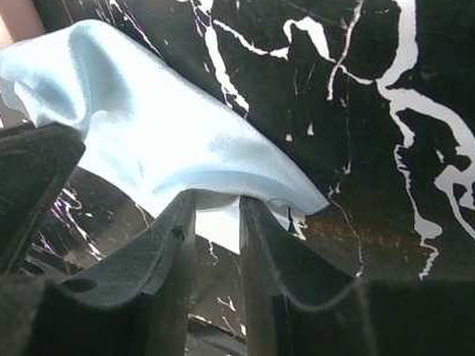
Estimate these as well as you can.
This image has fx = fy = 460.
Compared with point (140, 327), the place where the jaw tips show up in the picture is higher.
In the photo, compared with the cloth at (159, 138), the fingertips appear lower.
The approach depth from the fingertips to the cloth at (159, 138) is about 0.020 metres.
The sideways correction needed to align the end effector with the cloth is 0.019 metres left.
